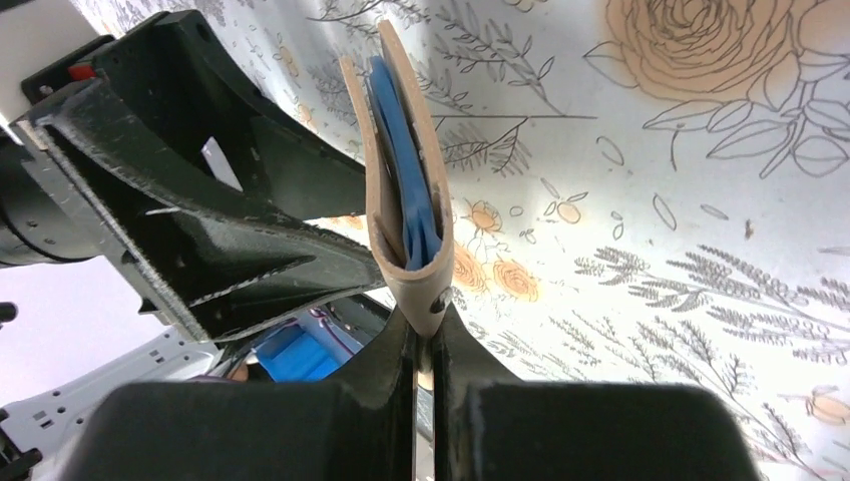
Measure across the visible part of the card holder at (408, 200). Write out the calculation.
Physical span ≈ 1.7 cm
Edge pixels: (366, 185), (445, 172)
Apparent span = √((445 - 366)² + (185 - 172)²) = 80 px
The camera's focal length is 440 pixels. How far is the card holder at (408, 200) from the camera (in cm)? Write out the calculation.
Distance = focal length · physical span / apparent span = 440 · 1.7 / 80 = 9.3 cm
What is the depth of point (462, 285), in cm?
26.0
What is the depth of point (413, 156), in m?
0.10
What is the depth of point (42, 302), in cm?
68.7
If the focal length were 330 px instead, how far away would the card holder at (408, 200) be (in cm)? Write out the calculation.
Distance = focal length · physical span / apparent span = 330 · 1.7 / 80 = 7.0 cm
